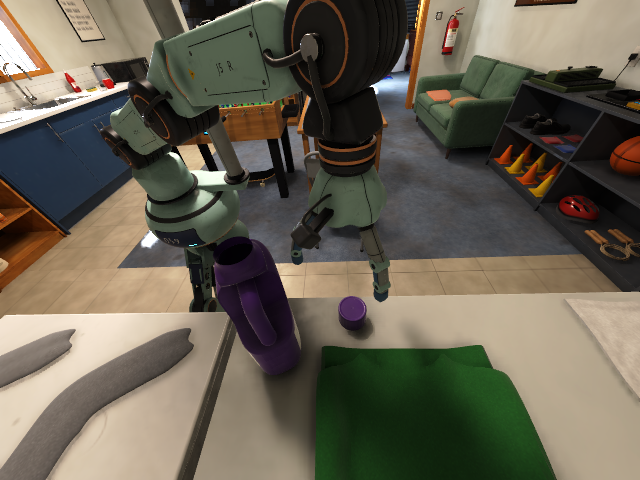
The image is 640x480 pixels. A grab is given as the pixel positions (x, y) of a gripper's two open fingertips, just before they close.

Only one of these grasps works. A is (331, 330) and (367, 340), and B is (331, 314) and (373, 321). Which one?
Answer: B

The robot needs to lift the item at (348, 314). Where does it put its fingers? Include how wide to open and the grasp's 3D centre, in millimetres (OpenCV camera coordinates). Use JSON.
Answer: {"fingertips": [[334, 314], [370, 317]], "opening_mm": 75, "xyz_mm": [67, 159, 479]}

